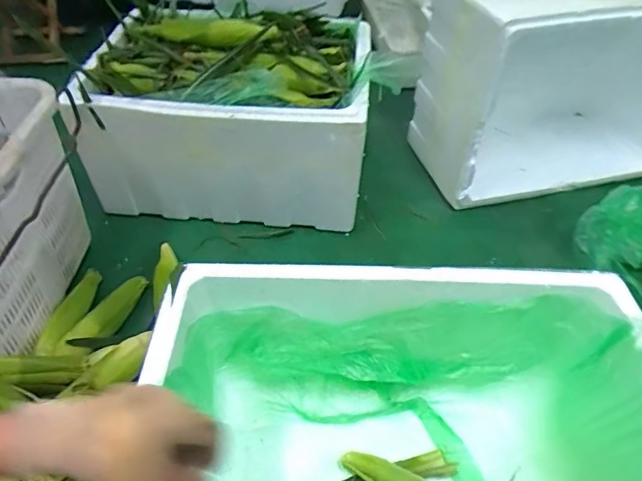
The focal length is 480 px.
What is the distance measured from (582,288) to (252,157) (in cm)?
63.1

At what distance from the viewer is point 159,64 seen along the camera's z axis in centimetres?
95.7

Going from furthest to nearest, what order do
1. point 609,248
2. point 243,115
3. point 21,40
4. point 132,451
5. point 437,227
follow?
point 21,40, point 437,227, point 609,248, point 243,115, point 132,451

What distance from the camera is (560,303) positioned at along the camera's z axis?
651mm

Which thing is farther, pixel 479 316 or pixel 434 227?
pixel 434 227

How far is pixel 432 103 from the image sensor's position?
1.227 m

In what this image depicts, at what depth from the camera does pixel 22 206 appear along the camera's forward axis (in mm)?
736

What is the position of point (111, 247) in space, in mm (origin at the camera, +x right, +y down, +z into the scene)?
(-499, 17, 1144)

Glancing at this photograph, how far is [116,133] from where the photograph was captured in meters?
0.944

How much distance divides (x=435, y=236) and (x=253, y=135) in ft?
1.668

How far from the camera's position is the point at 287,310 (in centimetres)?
67.1

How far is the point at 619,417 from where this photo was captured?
0.609m

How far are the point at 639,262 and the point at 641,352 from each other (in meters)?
0.525

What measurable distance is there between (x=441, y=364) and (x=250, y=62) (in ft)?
2.318

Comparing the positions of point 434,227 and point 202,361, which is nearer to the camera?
point 202,361

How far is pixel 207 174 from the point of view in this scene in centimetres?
101.6

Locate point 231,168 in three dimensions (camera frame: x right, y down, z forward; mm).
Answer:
(-186, -150, 1001)

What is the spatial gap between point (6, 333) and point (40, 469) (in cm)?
52.7

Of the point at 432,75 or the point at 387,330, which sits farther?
the point at 432,75

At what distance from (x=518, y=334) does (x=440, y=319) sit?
0.394 ft

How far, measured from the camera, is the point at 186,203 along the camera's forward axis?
3.548ft

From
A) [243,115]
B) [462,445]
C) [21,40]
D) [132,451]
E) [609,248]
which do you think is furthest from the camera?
[21,40]

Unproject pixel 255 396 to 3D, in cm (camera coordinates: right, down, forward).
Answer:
(-10.8, 25.7, 79.7)
